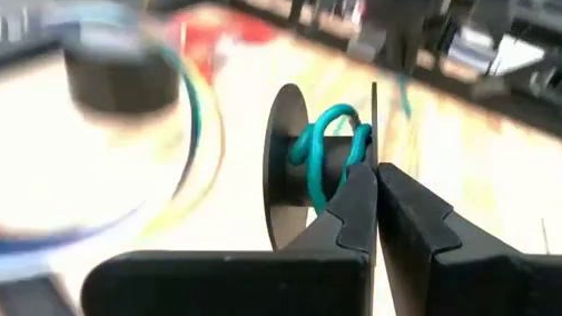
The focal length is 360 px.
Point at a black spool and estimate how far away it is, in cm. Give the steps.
Position in the image: (124, 78)
Opposite edges: (121, 31), (121, 114)
Apparent span = 114 − 31 = 83 px
True span ≈ 8.0 cm
Distance from the camera = focal length × true span ÷ apparent span = 360 × 8.0 ÷ 83 = 34.7 cm
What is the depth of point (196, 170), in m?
0.324
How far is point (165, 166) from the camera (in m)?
0.323
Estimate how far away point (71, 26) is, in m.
0.332
